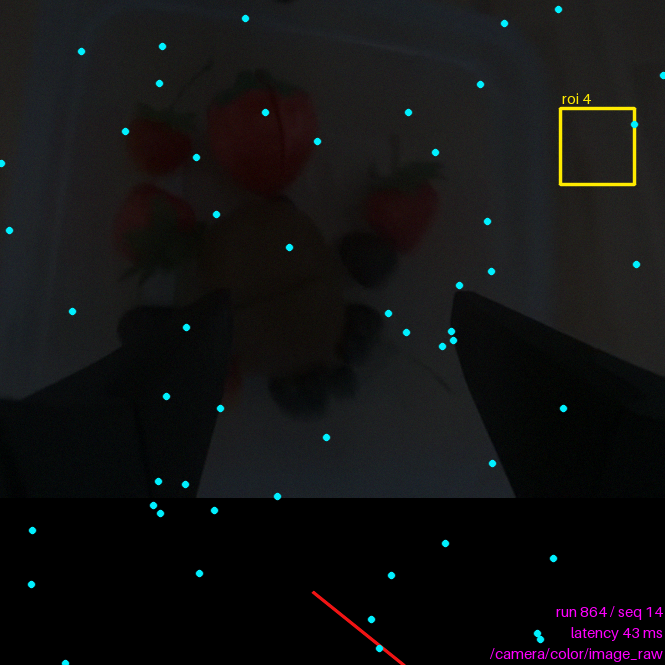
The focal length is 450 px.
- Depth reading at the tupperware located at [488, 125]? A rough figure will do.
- About 24 cm.
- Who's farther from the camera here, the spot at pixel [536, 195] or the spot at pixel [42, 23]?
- The spot at pixel [536, 195].
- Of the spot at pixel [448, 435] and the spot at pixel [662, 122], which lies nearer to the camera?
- The spot at pixel [448, 435].
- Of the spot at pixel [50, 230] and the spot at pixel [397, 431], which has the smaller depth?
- The spot at pixel [50, 230].
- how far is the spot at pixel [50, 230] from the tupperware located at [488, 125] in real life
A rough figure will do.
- About 22 cm.
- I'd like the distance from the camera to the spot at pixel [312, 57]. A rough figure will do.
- About 22 cm.
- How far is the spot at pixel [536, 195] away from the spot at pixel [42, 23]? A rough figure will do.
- About 25 cm.
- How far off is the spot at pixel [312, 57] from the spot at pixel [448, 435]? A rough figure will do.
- About 19 cm.
